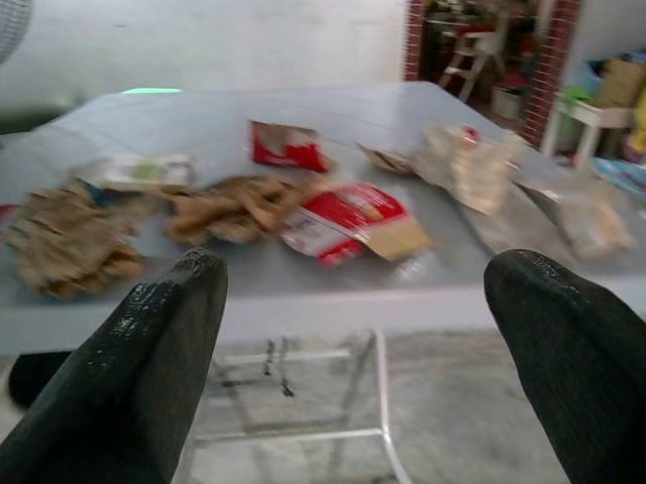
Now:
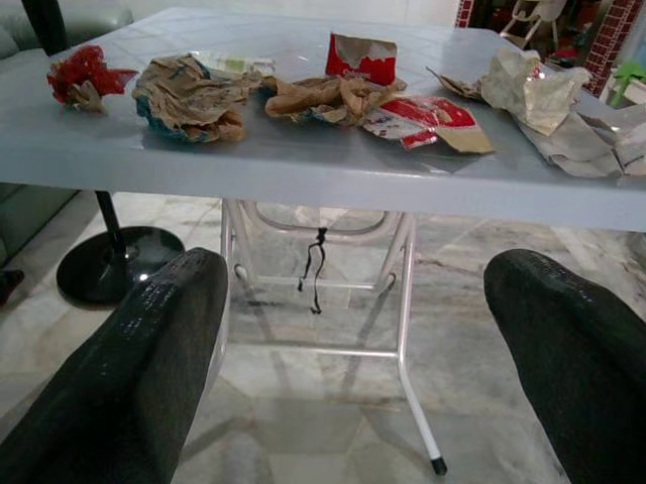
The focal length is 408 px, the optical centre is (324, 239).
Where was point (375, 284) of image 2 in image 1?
[351, 348]
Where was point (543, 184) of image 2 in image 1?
hidden
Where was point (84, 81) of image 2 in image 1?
out of view
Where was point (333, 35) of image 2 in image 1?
[253, 122]
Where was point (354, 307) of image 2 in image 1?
[334, 373]
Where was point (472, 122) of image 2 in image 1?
[404, 212]
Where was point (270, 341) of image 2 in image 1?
[246, 429]
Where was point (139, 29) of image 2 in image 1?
[62, 127]
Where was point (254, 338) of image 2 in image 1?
[229, 428]
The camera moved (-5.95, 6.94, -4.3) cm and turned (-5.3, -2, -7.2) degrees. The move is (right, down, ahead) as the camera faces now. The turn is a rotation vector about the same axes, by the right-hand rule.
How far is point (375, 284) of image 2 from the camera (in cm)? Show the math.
Same point in image 1: (351, 348)
Lens distortion: small
Without the rotation = (351, 348) rotated by (5.3, 2, 7.2) degrees = (353, 312)
Parallax in y = 312 - 284 = 28 px
Pixels from centre = 312 - 239 = 73 px
Depth = (focal length * move down - pixels from centre * move ahead) / parallax = (408 * 6.94 - 73 * (-4.3)) / 28 = (2831.52 - (-313.9)) / 28 = 3145.42 / 28 = 112.3 cm
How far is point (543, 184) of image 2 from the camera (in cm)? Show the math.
Same point in image 1: hidden, so can't triangulate
Depth by eye: about 34.4 cm
